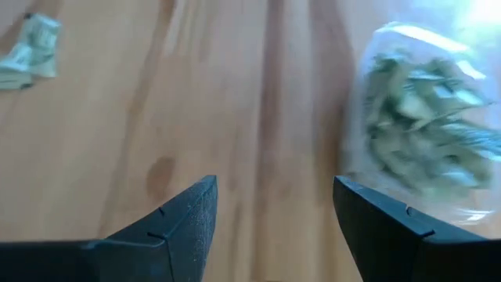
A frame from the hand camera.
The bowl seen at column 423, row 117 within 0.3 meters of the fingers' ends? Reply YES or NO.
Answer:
YES
